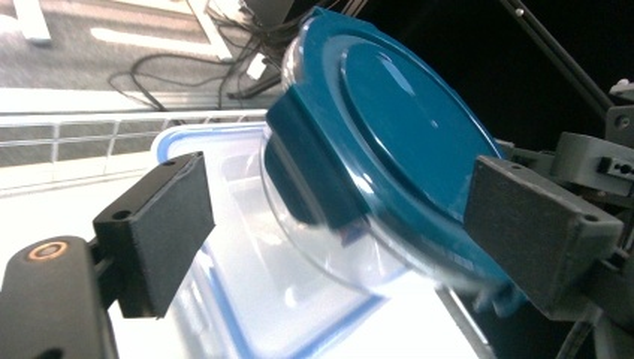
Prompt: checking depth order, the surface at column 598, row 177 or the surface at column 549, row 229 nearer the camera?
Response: surface at column 549, row 229

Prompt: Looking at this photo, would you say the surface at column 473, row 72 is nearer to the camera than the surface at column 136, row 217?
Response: no

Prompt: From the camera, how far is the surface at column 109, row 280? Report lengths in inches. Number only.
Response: 2.6

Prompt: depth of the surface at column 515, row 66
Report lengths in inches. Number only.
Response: 40.1

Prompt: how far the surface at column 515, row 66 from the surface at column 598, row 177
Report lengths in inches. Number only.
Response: 40.1

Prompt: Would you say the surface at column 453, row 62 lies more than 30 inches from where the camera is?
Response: yes

